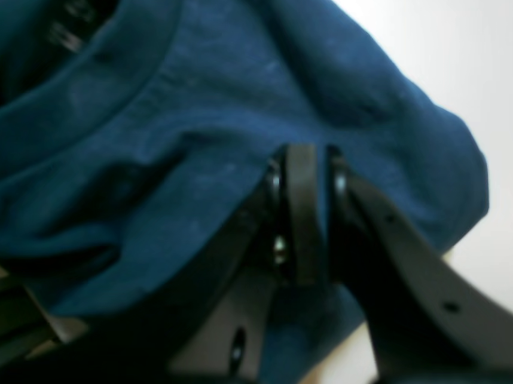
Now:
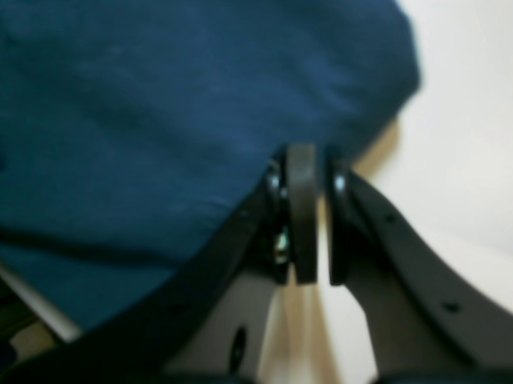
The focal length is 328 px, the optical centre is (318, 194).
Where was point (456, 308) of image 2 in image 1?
on the gripper
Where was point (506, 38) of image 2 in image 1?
out of view
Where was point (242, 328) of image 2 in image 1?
on the gripper
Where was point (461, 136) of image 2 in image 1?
[508, 246]
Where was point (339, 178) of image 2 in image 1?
on the gripper
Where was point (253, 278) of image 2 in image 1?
on the gripper
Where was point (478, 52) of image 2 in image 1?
out of view
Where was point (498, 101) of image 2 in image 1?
out of view
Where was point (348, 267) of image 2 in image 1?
on the gripper
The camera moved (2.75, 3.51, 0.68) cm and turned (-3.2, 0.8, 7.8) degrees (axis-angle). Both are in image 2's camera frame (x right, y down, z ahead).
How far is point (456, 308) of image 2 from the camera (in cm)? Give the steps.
In image 1: it moves with the camera, so can't triangulate
Depth by eye ≈ 5.8 cm
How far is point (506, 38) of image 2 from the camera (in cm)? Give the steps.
In image 1: out of view, so can't triangulate
Depth by eye ≈ 17.5 cm
